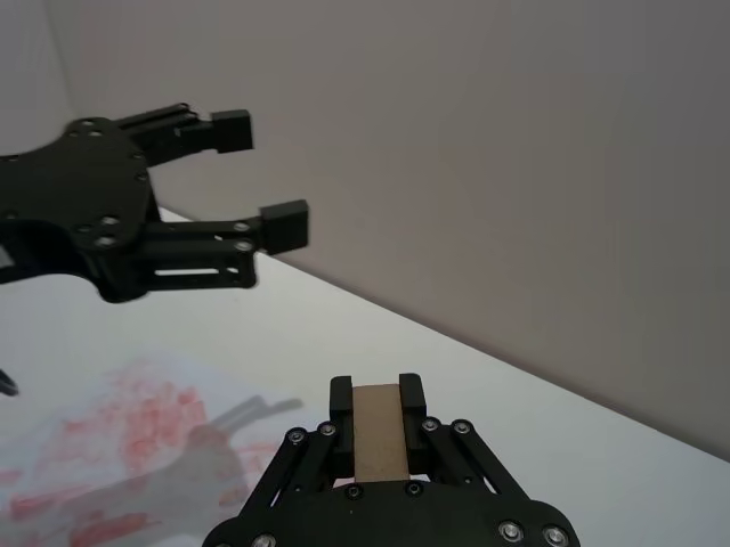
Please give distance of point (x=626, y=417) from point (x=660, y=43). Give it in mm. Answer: About 290 mm apart.
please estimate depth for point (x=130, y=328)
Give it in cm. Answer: The camera is 43.5 cm from point (x=130, y=328).
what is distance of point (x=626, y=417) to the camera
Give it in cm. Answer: 38.2 cm from the camera.
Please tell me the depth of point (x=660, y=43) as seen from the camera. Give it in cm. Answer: Estimated at 26.5 cm.
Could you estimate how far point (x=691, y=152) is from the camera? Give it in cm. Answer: It's roughly 27.8 cm from the lens.
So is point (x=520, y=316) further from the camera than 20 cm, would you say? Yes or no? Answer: Yes.
